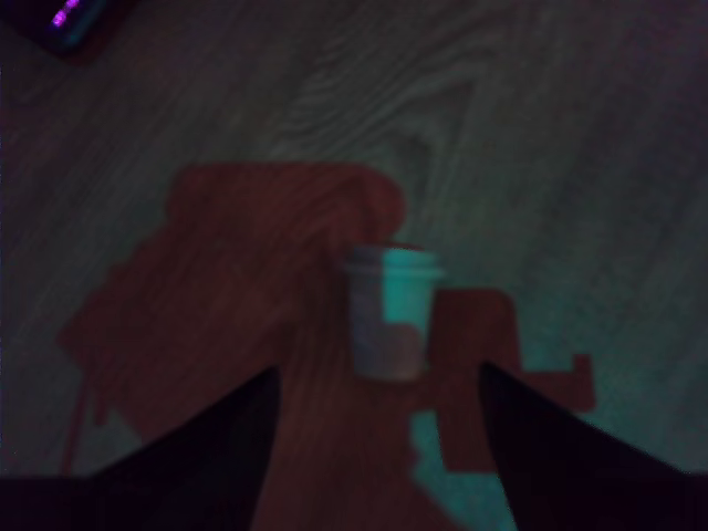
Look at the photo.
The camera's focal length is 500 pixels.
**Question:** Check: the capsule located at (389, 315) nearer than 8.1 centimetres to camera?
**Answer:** no

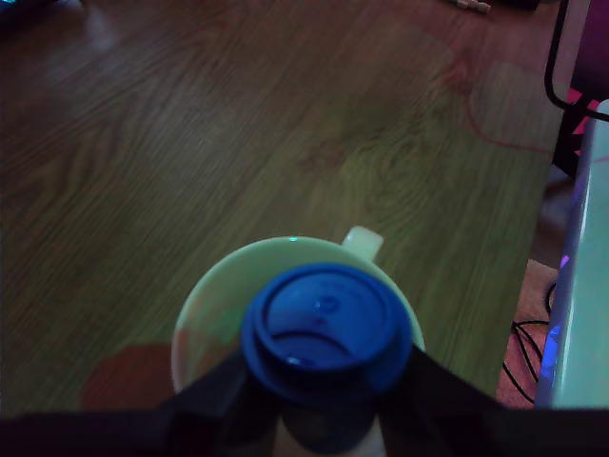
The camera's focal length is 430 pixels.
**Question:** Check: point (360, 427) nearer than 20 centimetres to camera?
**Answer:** yes

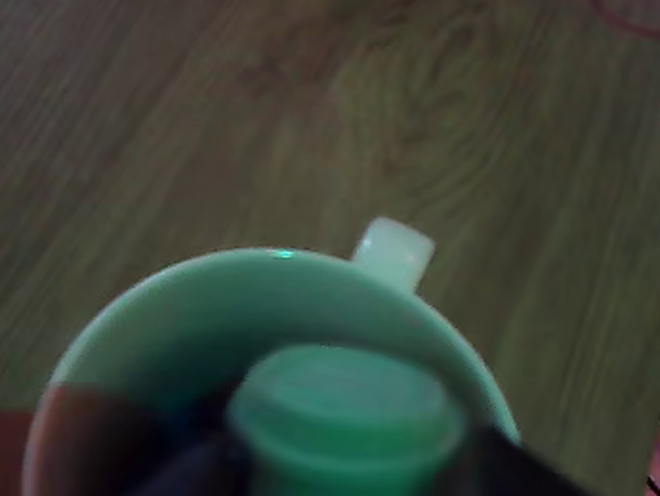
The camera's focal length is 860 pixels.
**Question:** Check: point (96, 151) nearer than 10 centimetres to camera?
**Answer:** no

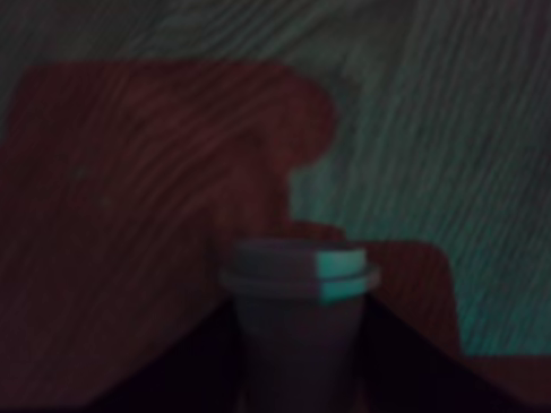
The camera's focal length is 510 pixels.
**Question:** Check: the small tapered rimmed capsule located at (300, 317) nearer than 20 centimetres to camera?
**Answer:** yes

